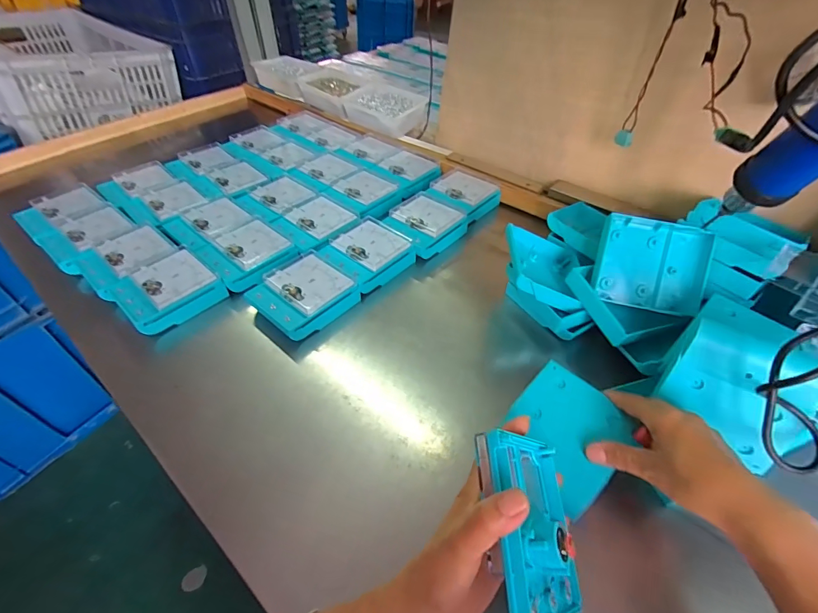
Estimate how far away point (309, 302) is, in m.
0.512
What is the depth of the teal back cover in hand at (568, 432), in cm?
37.9
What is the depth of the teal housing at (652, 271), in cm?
46.1
